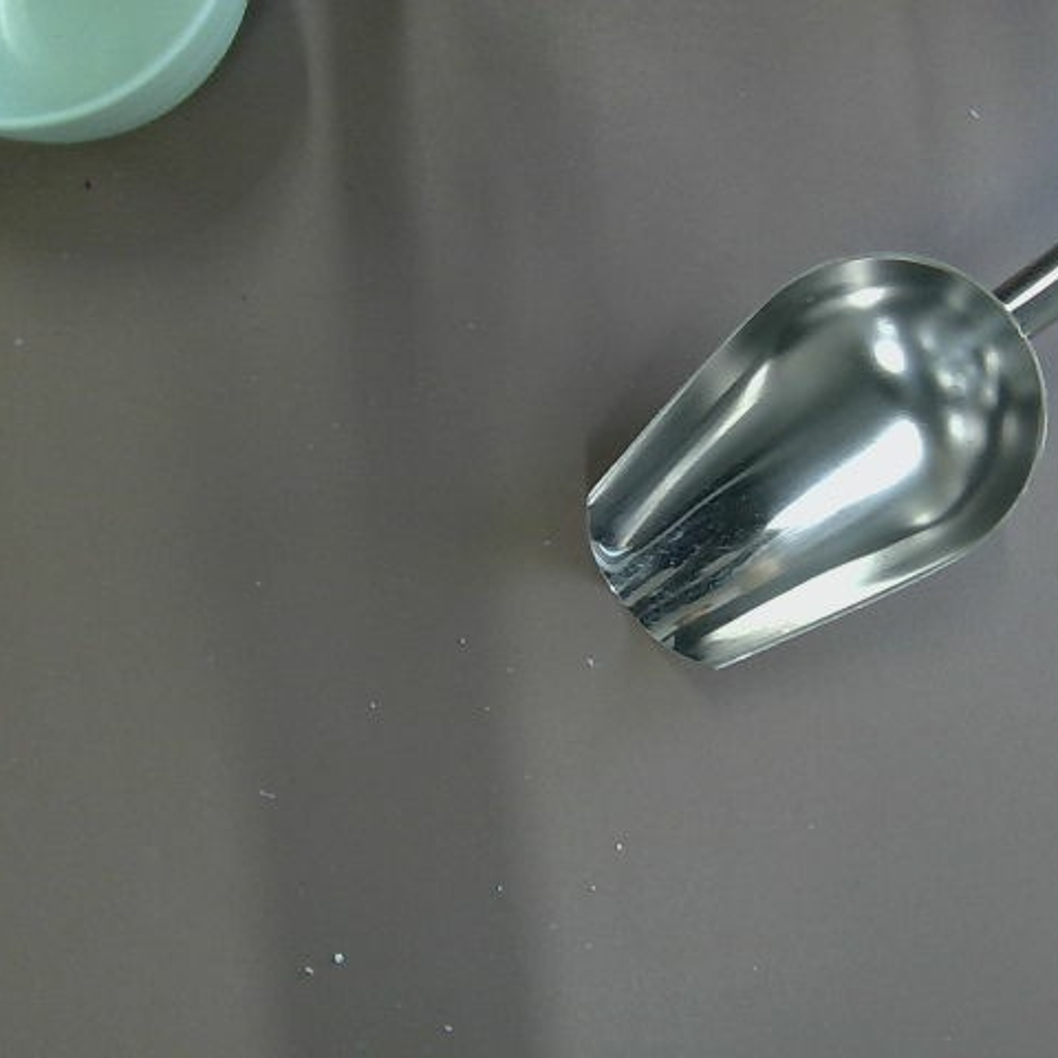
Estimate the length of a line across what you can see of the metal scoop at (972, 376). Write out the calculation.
True size ≈ 7.8 cm
Edges: (854, 258), (1041, 445)
Size in pixels = √((1041 - 854)² + (445 - 258)²) = 264 px
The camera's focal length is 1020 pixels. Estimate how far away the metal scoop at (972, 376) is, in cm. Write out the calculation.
Distance = focal length · true size / size in pixels = 1020 · 7.8 / 264 = 30.1 cm
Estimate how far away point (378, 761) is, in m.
0.345
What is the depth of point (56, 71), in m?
0.337
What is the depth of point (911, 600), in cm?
34.3
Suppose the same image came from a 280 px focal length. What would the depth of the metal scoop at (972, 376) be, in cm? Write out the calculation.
Distance = focal length · true size / size in pixels = 280 · 7.8 / 264 = 8.3 cm
